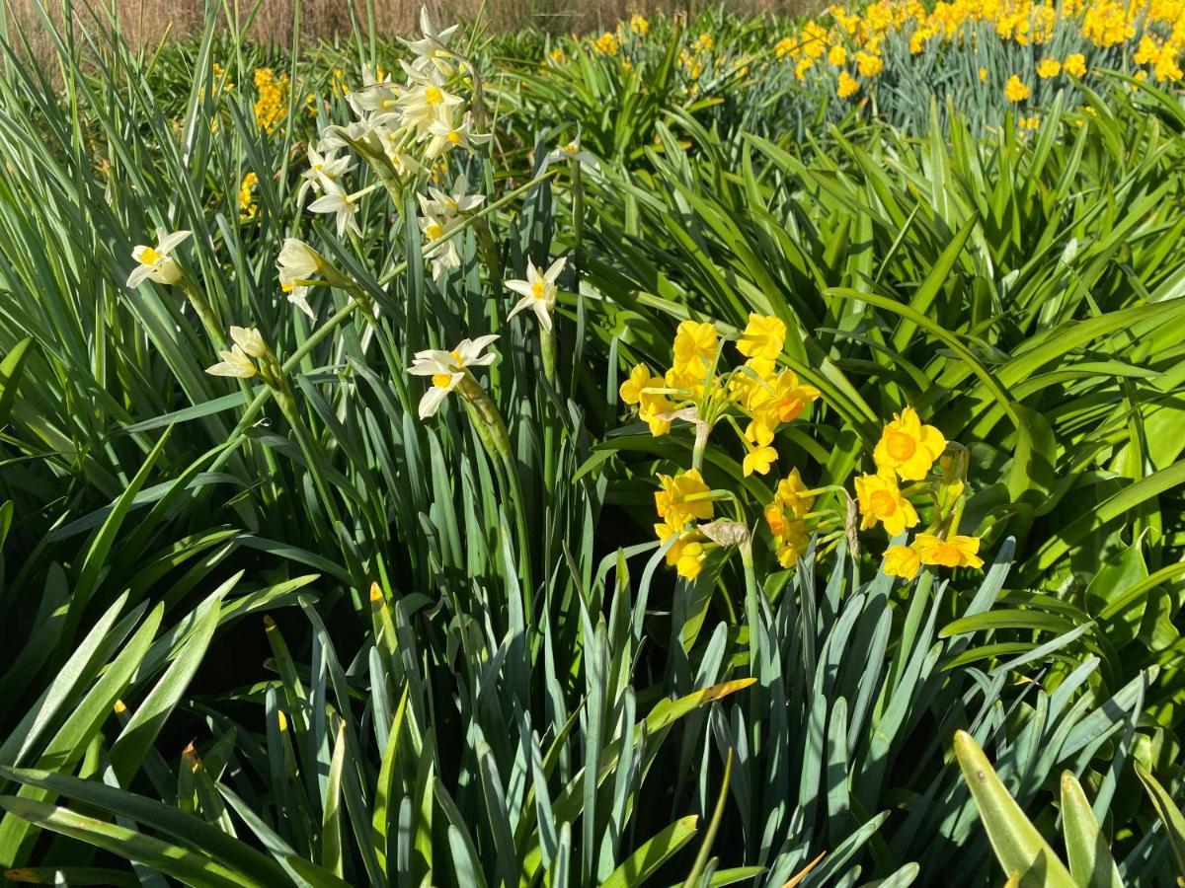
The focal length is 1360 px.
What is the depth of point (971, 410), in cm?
90.0
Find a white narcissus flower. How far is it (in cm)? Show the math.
Pixel: (448, 369)
Edge pixels: (420, 399), (494, 333)
Span in the image = √((494 − 420)² + (399 − 333)²) = 99 px
Actual span ≈ 4.8 cm
Depth = focal length × actual span / span in the image = 1360 × 4.8 / 99 = 65.9 cm
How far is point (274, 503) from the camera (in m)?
0.802
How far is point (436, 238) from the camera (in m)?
0.773
